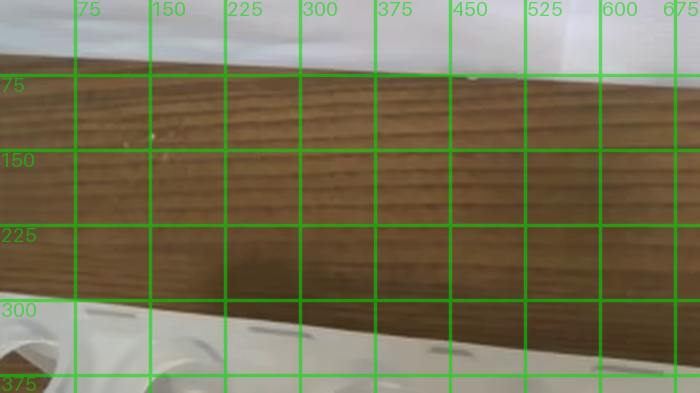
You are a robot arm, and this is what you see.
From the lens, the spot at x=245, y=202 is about 273 mm away.
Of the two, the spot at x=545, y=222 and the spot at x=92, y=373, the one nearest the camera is the spot at x=92, y=373.
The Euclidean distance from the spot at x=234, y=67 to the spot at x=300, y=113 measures 39 mm.
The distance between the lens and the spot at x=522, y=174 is 259 mm.
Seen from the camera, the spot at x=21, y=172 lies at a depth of 300 mm.
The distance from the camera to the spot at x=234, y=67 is 314 mm.
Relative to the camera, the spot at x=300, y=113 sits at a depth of 294 mm.
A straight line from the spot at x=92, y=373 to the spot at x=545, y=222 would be 156 mm long.
